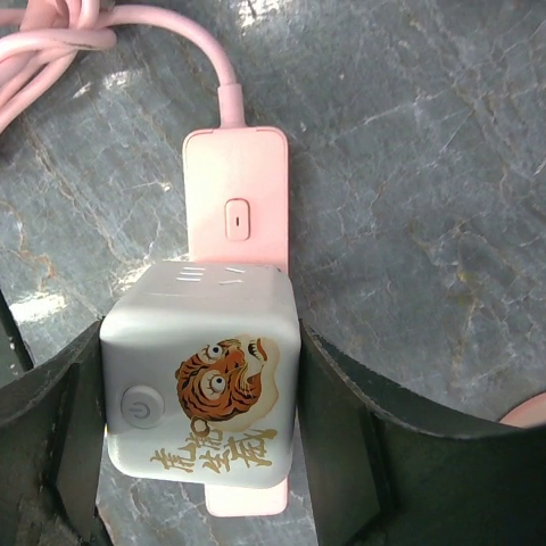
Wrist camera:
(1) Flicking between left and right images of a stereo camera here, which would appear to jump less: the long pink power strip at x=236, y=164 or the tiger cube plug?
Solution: the long pink power strip
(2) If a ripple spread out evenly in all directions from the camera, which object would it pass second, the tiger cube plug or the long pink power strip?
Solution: the long pink power strip
